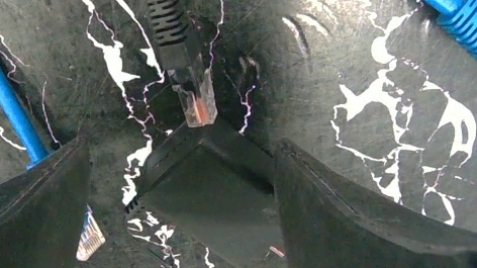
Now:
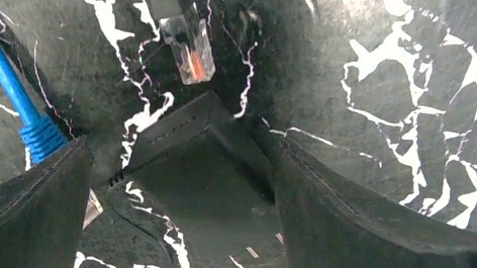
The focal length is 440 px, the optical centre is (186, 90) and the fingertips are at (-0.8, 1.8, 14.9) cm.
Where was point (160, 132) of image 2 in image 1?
[162, 155]
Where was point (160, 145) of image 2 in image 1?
[162, 166]
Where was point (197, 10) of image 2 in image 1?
[202, 59]
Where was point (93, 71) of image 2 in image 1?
[99, 109]
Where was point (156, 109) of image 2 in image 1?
[158, 145]
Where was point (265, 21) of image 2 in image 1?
[262, 67]
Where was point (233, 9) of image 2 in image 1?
[234, 56]
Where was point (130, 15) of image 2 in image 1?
[137, 59]
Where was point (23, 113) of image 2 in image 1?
[30, 148]
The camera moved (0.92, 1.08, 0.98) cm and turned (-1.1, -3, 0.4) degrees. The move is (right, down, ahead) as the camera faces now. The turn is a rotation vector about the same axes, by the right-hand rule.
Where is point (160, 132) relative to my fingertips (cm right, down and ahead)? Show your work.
Same point in image 1: (162, 155)
Lens distortion: small
With the camera's turn undone = (162, 155) rotated by (1.1, 3, -0.4) degrees = (186, 146)
Disparity in x = 186 - 160 = 26 px
Pixels from centre = 186 - 186 = 0 px
Depth = (focal length * move right - pixels from centre * move ahead) / disparity = (440 * 0.92 - 0 * 0.98) / 26 = (404.8 - 0) / 26 = 404.8 / 26 = 15.6 cm
Right of the camera = (x - centre x) * depth / focal length = (160 - 186) * 15.6 / 440 = -0.9 cm
Down from the camera = (y - centre y) * depth / focal length = (132 - 90) * 15.6 / 440 = 1.5 cm
From the fingertips = (right, down, depth) - fingertips = (-0.9, 1.5, 15.6) - (-0.8, 1.8, 14.9) = (-0.1, -0.3, 0.7) cm
Is that point where the fingertips would close? maybe
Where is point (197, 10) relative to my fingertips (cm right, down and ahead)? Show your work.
Same point in image 1: (202, 59)
Lens distortion: small
With the camera's turn undone = (202, 59) rotated by (1.1, 3, -0.4) degrees = (225, 50)
Disparity in y = 50 - 10 = 40 px
Pixels from centre = 50 - 90 = -40 px
Depth = (focal length * move down - pixels from centre * move ahead) / disparity = (440 * 1.08 - (-40) * 0.98) / 40 = (475.2 - (-39.2)) / 40 = 514.4 / 40 = 12.9 cm
Right of the camera = (x - centre x) * depth / focal length = (197 - 186) * 12.9 / 440 = 0.3 cm
Down from the camera = (y - centre y) * depth / focal length = (10 - 90) * 12.9 / 440 = -2.3 cm
From the fingertips = (right, down, depth) - fingertips = (0.3, -2.3, 12.9) - (-0.8, 1.8, 14.9) = (1.1, -4.1, -2.0) cm
Is that point where the fingertips would close? no
